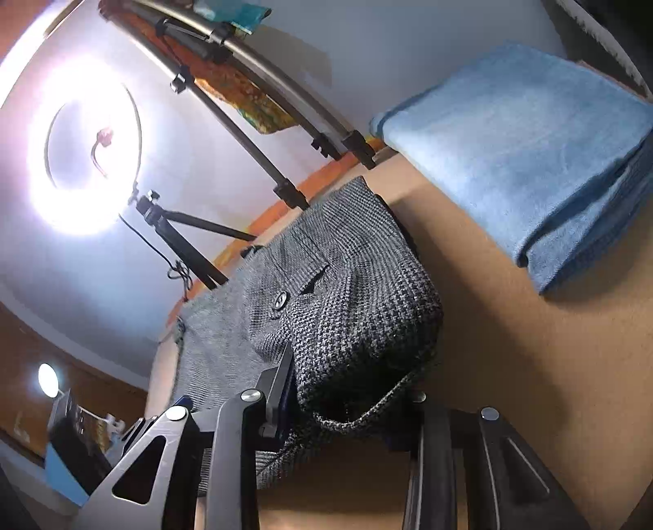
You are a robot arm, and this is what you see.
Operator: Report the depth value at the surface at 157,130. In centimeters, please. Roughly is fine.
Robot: 29 cm
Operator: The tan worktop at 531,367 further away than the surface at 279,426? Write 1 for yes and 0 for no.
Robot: 1
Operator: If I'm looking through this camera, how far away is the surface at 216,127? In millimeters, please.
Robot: 312 mm
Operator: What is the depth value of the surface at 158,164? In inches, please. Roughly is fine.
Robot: 13 in
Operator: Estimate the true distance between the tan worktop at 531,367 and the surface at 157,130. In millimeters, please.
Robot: 528 mm
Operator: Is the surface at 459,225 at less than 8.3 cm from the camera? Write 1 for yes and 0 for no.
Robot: 0
